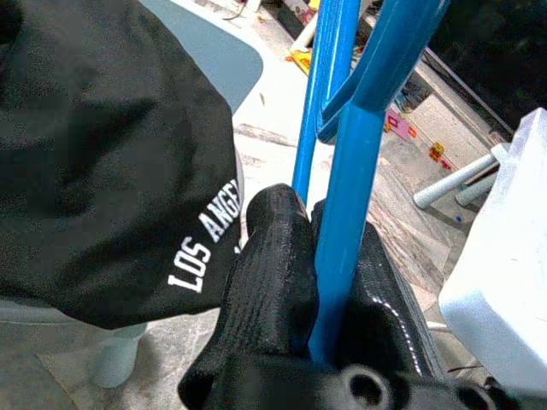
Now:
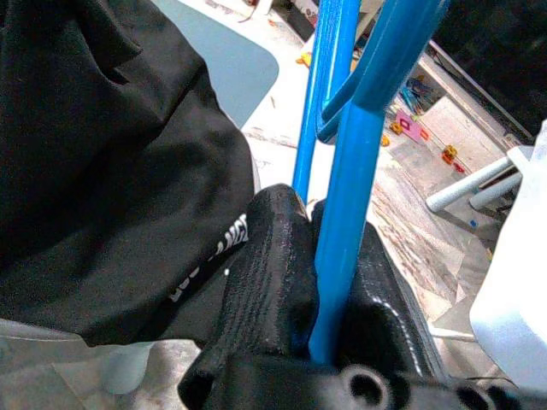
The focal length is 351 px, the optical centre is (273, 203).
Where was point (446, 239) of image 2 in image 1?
[432, 235]
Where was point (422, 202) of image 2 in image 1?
[410, 199]
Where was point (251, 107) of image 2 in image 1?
[236, 102]
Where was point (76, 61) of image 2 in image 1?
moved
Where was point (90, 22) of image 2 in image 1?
moved
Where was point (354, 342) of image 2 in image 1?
on the gripper
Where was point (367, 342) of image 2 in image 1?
on the gripper
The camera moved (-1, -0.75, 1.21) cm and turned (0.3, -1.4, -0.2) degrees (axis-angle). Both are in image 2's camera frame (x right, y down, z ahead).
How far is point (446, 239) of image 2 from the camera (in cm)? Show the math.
Same point in image 1: (432, 235)
Lens distortion: small
Corrected for the turn = (432, 235) rotated by (-0.3, 1.4, 0.2) degrees = (442, 238)
Parallax in x = 442 - 446 = -4 px, too small to triangulate
Depth by eye: about 153.4 cm
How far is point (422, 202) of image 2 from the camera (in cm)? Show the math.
Same point in image 1: (410, 199)
Lens distortion: small
Corrected for the turn = (410, 199) rotated by (-0.3, 1.4, 0.2) degrees = (420, 201)
Parallax in x = 420 - 422 = -2 px, too small to triangulate
Depth by eye: about 161.0 cm
